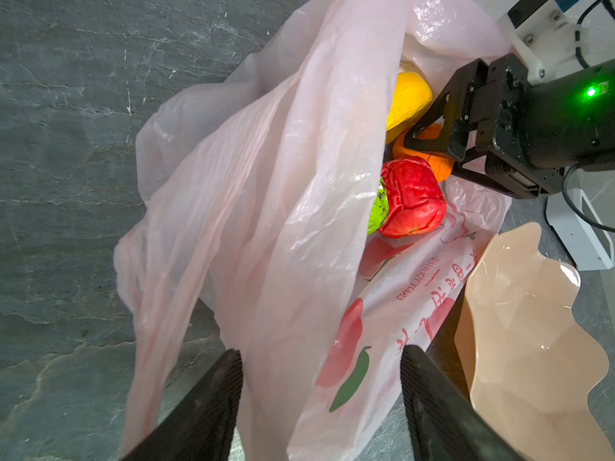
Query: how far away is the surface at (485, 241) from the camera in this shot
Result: 25.6 cm
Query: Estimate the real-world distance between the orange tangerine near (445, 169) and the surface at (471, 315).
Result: 12.0 cm
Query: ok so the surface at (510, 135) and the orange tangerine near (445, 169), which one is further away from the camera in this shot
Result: the orange tangerine near (445, 169)
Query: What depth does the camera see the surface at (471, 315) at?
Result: 21.5 cm
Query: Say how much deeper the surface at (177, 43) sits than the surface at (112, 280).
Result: 4.4 cm
